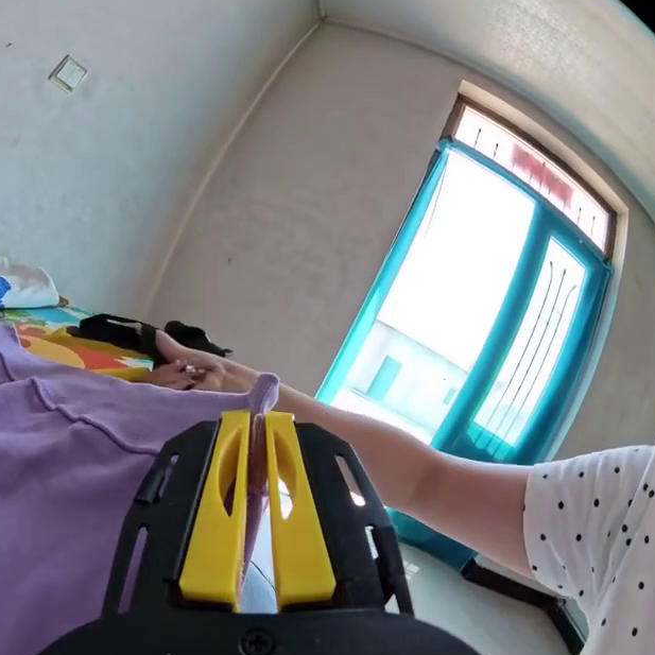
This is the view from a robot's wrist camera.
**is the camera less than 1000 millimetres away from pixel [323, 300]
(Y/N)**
N

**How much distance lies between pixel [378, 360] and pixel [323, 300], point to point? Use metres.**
about 0.577 metres

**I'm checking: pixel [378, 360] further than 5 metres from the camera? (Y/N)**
N

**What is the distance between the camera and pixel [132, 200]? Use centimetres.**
about 124.2 centimetres

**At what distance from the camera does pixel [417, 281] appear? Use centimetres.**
about 197.1 centimetres

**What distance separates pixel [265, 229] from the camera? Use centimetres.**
about 176.0 centimetres

